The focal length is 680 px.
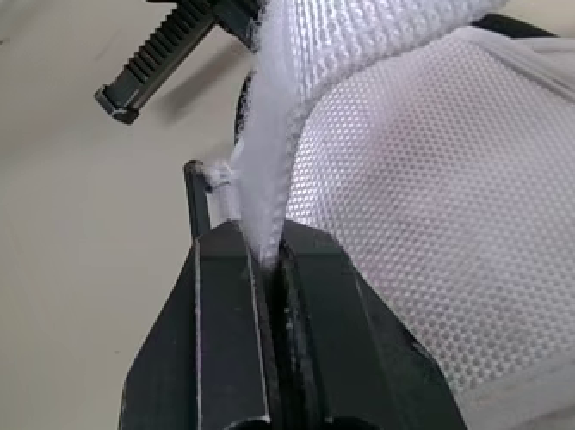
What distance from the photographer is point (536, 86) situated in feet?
0.47

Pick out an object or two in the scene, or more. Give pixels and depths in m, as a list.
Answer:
- white strap (341,6): 0.073 m

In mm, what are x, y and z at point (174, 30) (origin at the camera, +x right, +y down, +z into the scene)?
(-32, -53, 190)

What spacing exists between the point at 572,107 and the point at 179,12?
104 millimetres

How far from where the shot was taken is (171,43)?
0.627 feet

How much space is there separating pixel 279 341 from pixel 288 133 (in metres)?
0.02

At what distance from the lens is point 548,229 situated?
11.9 centimetres

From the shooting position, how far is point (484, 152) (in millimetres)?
133

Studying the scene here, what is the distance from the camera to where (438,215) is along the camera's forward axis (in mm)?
124

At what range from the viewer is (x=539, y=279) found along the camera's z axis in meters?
0.11

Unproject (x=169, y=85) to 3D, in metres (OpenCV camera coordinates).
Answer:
(-0.040, -0.044, 0.225)

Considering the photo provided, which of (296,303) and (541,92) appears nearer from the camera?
(296,303)

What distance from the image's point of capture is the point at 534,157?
13.1 centimetres

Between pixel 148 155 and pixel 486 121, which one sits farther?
pixel 148 155

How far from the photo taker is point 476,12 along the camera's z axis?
70 millimetres

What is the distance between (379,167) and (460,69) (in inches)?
1.23

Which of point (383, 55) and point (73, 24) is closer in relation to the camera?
point (383, 55)

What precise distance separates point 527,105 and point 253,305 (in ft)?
0.30
